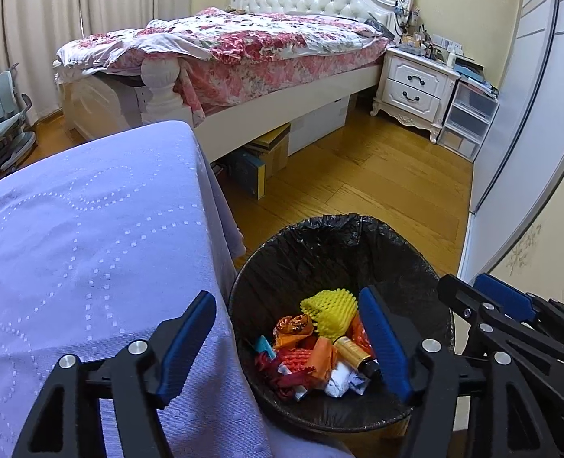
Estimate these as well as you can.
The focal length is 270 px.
Of the wooden floor at x=390, y=179 and the trash bin at x=340, y=264, the camera is farther from the wooden floor.
In camera coordinates, the bed at x=240, y=48 has a depth of 60.2cm.
The depth of the white nightstand at x=416, y=88 exceeds that of the spot at x=197, y=29 by 72.6cm.
Between the spot at x=382, y=209 and the purple cloth at x=66, y=247, the nearer to the camera turns out to be the purple cloth at x=66, y=247.
The distance between the lens and the spot at x=189, y=425 is 9.0cm.
In camera coordinates, the spot at x=133, y=283 has a depth of 13.8cm.
